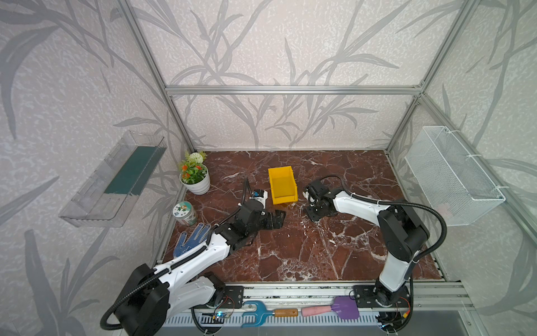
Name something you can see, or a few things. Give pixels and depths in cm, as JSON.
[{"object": "blue garden fork wooden handle", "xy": [261, 313], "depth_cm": 70.2}, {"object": "purple trowel pink handle", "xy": [346, 307], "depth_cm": 72.8}, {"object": "aluminium base rail", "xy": [265, 301], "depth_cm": 75.2}, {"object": "white wire mesh basket", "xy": [467, 197], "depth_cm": 61.6}]
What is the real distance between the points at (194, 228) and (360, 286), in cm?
72.3
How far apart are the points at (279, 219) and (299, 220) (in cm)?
24.7
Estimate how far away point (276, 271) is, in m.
0.814
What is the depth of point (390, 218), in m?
0.492
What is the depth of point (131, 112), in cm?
78.2
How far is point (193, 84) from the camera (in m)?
0.956
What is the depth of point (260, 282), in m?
0.791
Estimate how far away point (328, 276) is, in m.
0.800
